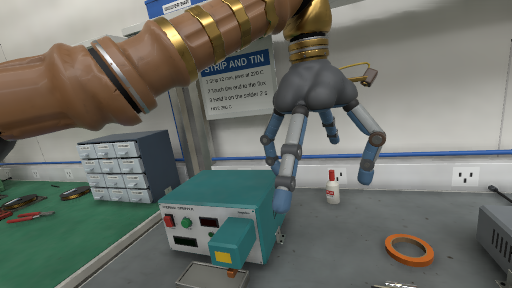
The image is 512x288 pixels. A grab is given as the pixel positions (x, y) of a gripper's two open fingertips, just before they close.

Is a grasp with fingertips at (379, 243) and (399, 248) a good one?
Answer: Yes

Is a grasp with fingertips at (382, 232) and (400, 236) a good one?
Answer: No

